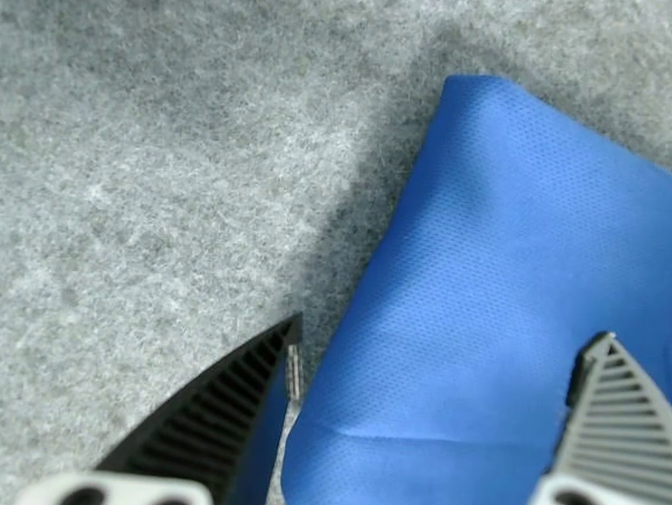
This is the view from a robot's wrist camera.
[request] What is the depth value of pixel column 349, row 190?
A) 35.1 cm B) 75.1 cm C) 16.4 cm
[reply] C) 16.4 cm
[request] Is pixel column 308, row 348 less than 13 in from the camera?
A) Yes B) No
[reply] A) Yes
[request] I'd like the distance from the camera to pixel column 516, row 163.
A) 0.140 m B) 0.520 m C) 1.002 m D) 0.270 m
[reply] A) 0.140 m
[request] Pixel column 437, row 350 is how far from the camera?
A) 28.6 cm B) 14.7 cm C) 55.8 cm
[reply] B) 14.7 cm
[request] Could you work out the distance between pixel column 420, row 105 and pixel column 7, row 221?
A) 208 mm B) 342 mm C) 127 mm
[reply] C) 127 mm
